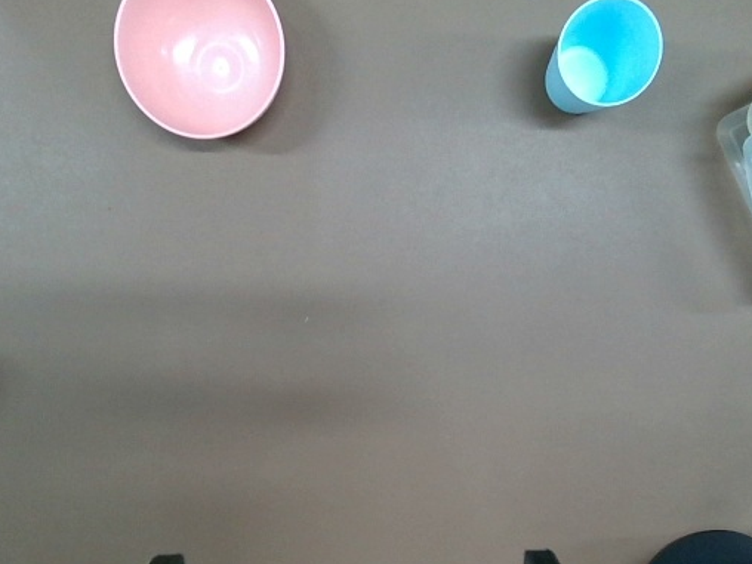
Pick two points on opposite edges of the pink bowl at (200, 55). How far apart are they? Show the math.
True span ≈ 13.0 cm
Edges: (117, 65), (283, 65)
Apparent span = 283 - 117 = 166 px
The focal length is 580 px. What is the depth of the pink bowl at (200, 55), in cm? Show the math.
Depth = focal length · true span / apparent span = 580 · 13.0 / 166 = 45.4 cm
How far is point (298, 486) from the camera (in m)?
0.57
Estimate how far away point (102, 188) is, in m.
0.52
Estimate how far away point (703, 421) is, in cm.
55.2
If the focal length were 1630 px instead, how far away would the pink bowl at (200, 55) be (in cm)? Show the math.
Depth = focal length · true span / apparent span = 1630 · 13.0 / 166 = 127.7 cm
